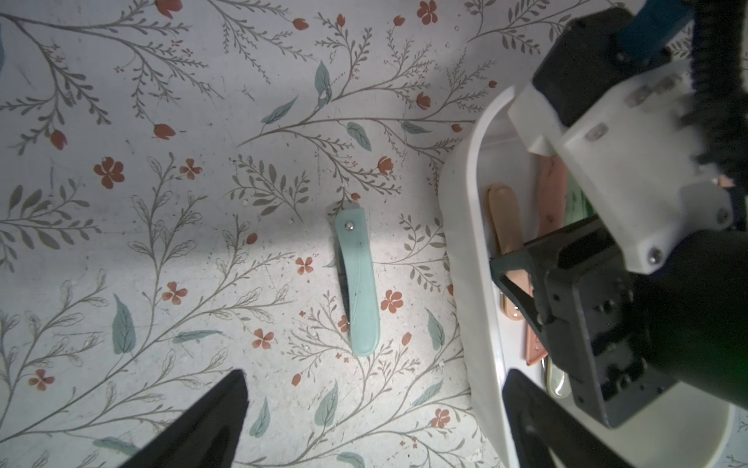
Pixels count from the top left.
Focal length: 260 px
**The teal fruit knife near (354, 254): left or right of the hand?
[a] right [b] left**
[b]

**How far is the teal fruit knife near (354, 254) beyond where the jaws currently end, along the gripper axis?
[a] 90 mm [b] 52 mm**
[a]

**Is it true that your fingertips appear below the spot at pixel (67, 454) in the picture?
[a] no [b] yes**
[a]

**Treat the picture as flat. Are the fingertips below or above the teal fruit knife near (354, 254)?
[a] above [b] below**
[b]

